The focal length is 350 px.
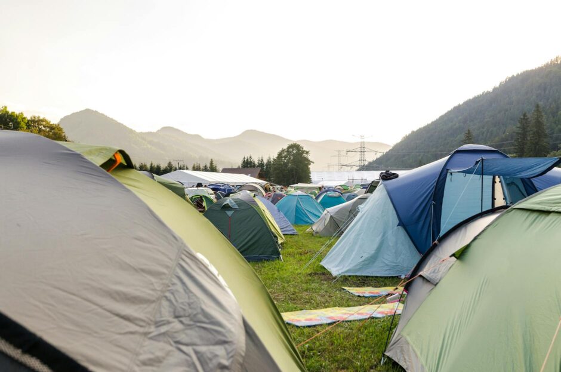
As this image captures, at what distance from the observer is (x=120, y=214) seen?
6.49ft

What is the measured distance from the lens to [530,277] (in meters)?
2.42

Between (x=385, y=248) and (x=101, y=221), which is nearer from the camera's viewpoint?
(x=101, y=221)

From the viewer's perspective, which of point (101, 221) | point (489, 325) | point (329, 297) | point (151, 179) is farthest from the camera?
point (329, 297)

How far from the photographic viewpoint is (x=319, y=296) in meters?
5.98

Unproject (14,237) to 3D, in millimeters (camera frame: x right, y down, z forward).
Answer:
(-1180, 230, 1567)

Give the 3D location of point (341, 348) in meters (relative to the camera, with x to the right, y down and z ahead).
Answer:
(0.70, 1.87, 4.07)

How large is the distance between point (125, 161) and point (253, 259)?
6273 millimetres

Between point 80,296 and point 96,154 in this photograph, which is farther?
point 96,154

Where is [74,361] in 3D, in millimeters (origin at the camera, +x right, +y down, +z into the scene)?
(-804, 684, 1381)

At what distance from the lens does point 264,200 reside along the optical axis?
1437cm

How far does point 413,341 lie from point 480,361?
0.95 meters

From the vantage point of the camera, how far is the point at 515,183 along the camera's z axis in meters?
7.34

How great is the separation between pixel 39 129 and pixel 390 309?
50.4 m

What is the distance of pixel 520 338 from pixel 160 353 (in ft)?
7.01

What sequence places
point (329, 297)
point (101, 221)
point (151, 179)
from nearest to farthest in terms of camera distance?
1. point (101, 221)
2. point (151, 179)
3. point (329, 297)

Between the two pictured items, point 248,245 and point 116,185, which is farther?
point 248,245

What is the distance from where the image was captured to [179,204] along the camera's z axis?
3.38 metres

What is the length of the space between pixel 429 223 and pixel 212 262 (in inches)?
211

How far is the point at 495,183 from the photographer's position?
736 centimetres

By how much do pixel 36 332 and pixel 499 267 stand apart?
2992mm

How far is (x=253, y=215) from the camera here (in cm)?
895

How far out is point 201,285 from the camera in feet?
6.21
